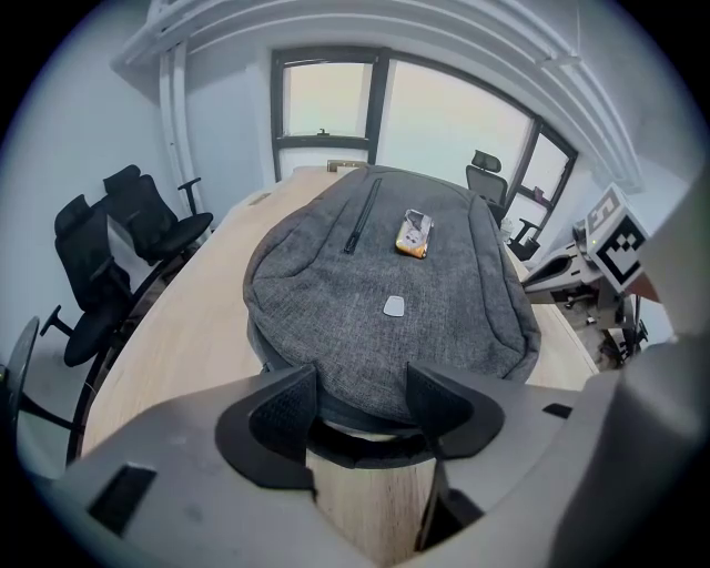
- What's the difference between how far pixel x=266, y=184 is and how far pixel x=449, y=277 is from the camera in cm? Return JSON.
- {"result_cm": 104.1}
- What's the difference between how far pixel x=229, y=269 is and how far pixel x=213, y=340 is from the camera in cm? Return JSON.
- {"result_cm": 7.2}
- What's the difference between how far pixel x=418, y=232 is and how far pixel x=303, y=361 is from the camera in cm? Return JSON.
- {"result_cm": 10.4}
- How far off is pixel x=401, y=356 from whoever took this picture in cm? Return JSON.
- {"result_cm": 10.9}
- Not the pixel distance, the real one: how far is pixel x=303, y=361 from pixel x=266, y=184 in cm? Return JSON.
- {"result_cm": 163.4}
